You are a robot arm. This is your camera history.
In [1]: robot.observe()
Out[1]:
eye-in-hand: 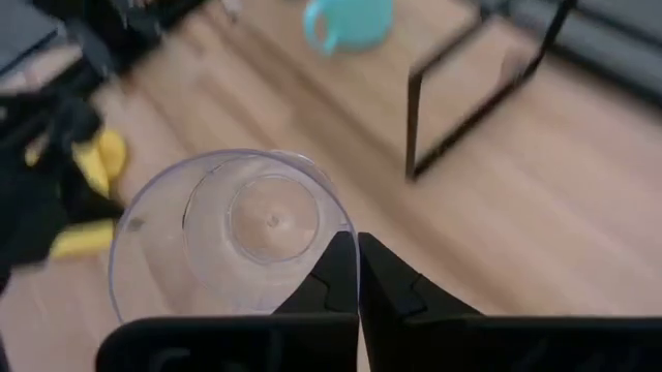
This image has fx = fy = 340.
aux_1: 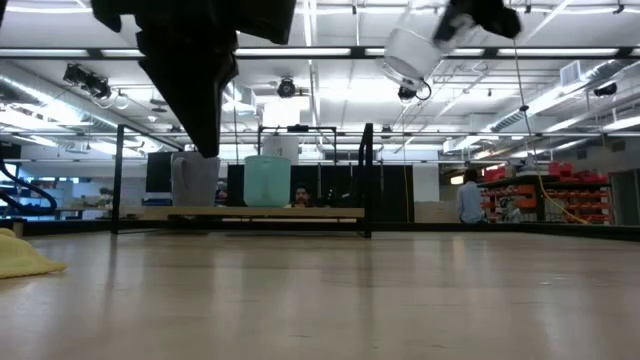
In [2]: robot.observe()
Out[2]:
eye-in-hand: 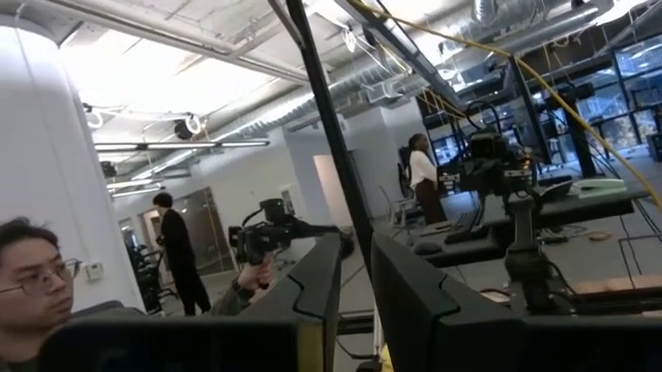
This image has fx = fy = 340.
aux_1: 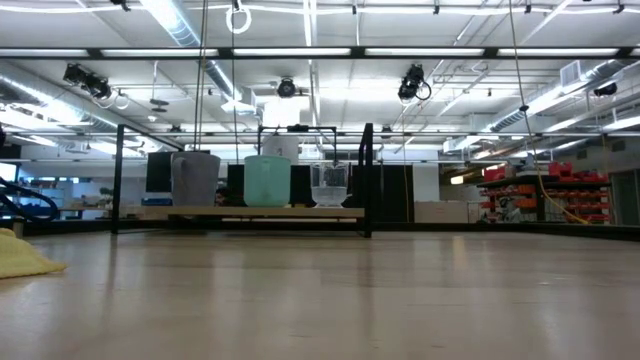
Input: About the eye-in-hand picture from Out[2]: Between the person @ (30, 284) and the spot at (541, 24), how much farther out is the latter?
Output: Roughly 3945 millimetres farther from the camera.
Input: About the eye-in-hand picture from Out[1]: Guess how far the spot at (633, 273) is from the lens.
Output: It's roughly 305 millimetres from the lens.
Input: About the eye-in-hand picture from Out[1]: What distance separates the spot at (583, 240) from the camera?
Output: The camera is 323 millimetres from the spot at (583, 240).
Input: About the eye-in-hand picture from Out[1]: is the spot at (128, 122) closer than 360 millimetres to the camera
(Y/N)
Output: N
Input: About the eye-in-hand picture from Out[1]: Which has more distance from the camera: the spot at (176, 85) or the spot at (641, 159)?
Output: Probably the spot at (176, 85).
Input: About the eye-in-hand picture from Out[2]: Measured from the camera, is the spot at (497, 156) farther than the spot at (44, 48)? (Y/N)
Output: N
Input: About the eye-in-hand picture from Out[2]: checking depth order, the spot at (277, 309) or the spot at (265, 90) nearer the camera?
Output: The spot at (277, 309), I think.
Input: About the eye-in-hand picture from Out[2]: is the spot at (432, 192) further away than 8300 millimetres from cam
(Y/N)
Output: N
